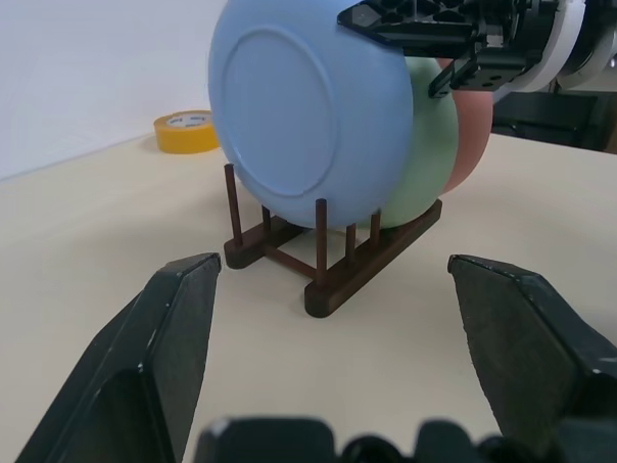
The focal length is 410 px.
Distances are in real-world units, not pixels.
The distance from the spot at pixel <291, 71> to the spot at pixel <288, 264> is 6.3 inches.
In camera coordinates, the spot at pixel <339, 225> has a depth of 11.9 inches.
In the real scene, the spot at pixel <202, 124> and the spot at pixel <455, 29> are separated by 19.0 inches, point to point.
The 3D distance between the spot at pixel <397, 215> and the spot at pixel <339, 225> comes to 2.4 inches.
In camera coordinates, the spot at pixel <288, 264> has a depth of 13.8 inches.
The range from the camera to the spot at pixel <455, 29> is 8.5 inches.
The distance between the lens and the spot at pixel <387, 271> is 13.8 inches.
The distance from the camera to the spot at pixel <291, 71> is 10.1 inches.
